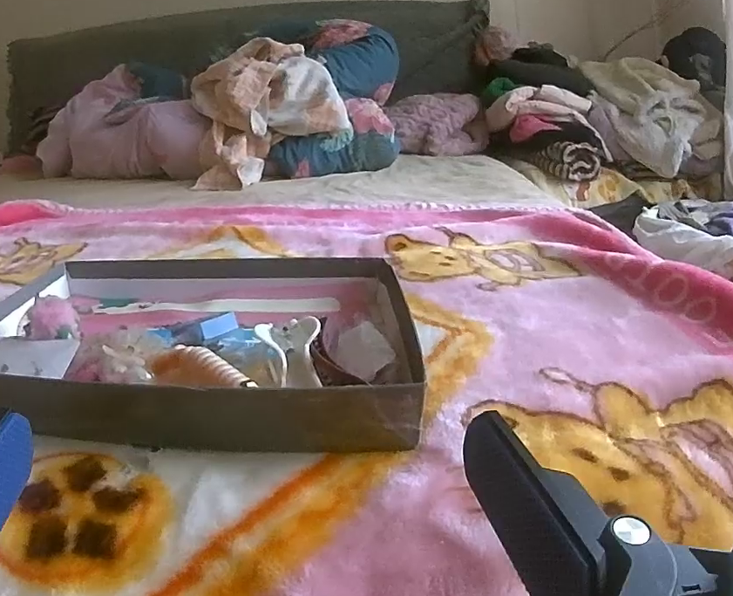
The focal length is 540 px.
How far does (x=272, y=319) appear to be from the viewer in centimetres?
42.3

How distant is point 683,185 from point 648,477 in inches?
62.75

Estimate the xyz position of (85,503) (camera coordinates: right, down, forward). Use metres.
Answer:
(-0.123, 0.097, 0.208)

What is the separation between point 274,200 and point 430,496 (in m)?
0.835

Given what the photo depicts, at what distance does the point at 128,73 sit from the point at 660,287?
79.93 inches

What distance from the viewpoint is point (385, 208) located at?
0.836m

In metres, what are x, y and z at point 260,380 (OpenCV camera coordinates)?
(-0.060, 0.048, 0.300)

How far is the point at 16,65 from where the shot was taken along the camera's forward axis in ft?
6.262

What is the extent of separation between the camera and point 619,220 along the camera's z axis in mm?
1479

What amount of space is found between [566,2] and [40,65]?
241.7cm

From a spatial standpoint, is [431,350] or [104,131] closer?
[431,350]

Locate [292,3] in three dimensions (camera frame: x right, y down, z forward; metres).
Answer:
(-0.270, -1.262, 2.048)

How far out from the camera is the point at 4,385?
0.789ft

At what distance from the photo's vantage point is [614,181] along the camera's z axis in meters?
1.516

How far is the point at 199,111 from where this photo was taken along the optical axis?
1265 mm

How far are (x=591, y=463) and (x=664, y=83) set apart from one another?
1785 millimetres

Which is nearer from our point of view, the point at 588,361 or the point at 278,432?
the point at 278,432

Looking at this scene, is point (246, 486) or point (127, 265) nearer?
point (246, 486)

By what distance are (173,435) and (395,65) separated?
141.7cm

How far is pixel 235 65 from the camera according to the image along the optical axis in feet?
4.016

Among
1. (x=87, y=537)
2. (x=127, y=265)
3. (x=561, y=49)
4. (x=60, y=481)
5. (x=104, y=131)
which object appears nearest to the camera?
(x=87, y=537)

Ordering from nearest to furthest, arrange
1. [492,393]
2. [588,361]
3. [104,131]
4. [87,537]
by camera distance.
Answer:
[87,537]
[492,393]
[588,361]
[104,131]

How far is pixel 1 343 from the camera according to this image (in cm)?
28.4
